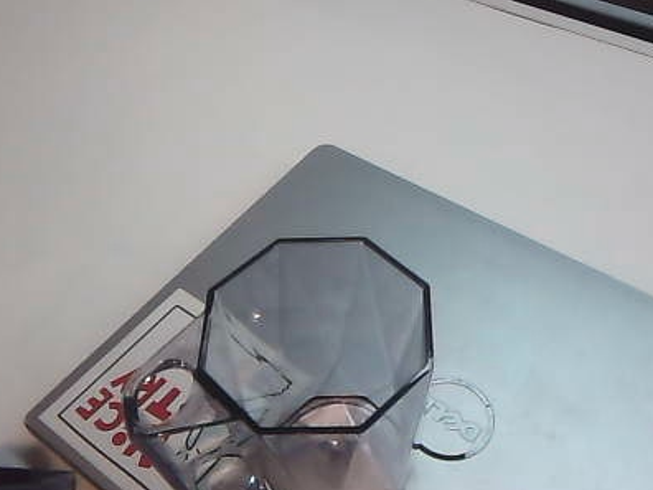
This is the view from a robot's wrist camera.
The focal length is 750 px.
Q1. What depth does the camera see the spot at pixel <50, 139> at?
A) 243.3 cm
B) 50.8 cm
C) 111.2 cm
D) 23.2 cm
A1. B) 50.8 cm

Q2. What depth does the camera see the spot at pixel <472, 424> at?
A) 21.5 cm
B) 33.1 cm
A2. B) 33.1 cm

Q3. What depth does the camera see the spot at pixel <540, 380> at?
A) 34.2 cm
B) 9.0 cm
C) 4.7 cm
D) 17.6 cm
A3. A) 34.2 cm

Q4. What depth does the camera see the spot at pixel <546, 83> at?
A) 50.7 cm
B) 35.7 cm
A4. A) 50.7 cm

